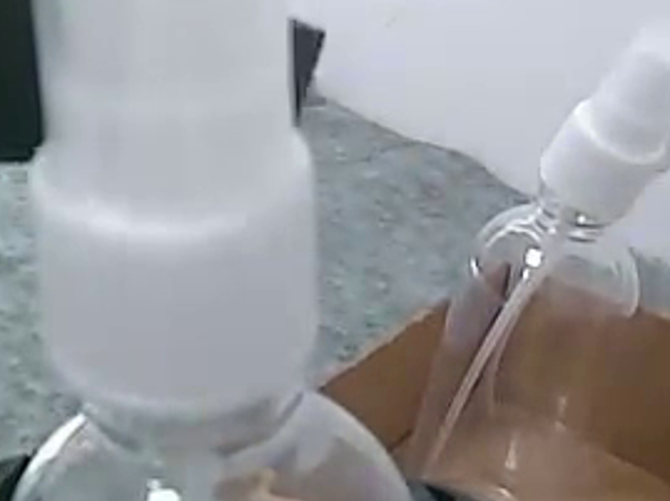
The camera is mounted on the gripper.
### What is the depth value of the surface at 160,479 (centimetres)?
9.9 cm

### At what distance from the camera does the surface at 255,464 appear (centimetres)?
10.0 cm

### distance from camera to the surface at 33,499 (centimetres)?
10.8 cm

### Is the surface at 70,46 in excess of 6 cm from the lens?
Yes

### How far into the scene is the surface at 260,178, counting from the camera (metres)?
0.085 m

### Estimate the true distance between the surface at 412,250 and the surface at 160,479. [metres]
0.410 m

